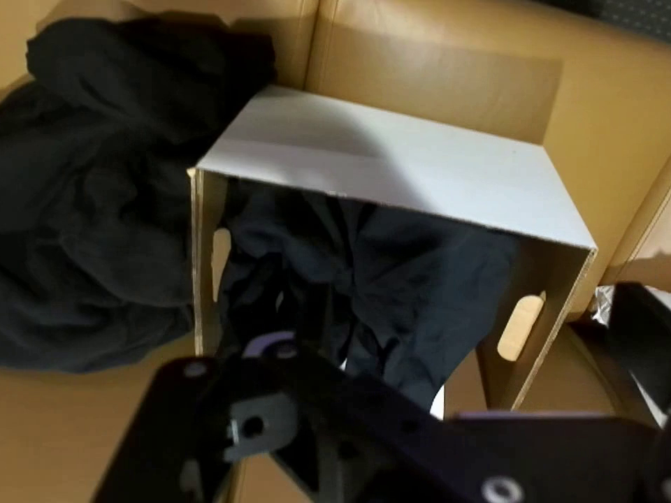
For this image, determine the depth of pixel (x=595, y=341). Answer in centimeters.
About 96.6 centimeters

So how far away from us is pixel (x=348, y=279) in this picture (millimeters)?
About 572 millimeters

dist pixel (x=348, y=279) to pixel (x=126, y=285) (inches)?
About 9.9 inches

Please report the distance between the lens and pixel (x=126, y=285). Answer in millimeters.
About 599 millimeters

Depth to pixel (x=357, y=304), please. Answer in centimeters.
About 56.1 centimeters

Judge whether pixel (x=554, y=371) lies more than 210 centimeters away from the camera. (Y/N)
N

